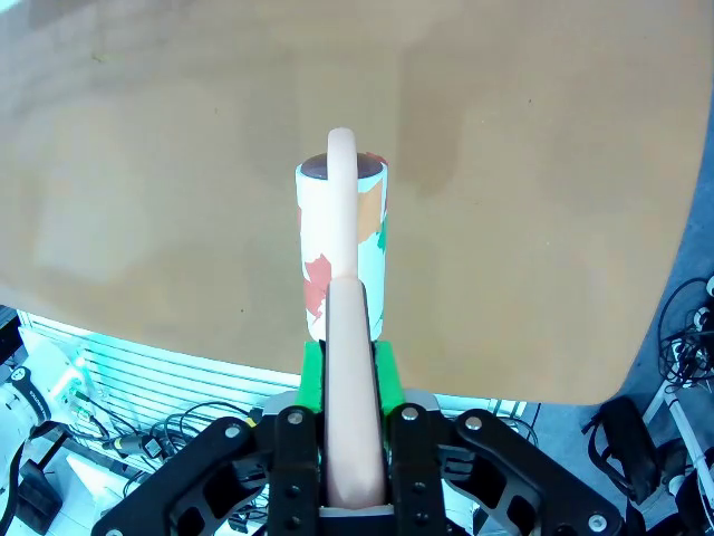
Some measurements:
**What's the distance from my viewpoint to the roller near x=345, y=245? Round it. Tell me briefly.**
The roller near x=345, y=245 has a depth from the camera of 16 cm.

**What's the distance from my viewpoint to the table near x=167, y=169? Round it. Tell me briefly.**
The table near x=167, y=169 has a depth from the camera of 38 cm.

**What's the distance from my viewpoint to the spot at pixel x=454, y=278? Round it. Tell me briefly.**
The spot at pixel x=454, y=278 has a depth from the camera of 38 cm.

